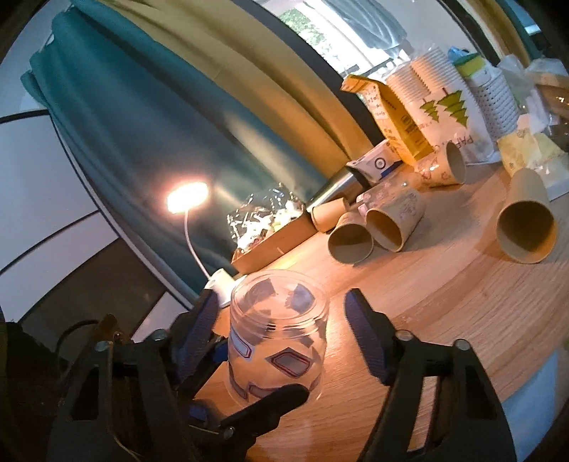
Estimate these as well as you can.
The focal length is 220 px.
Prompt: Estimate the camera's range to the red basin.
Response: not in view

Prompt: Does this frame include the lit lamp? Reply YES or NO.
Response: YES

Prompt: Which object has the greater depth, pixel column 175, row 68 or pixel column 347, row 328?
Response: pixel column 175, row 68

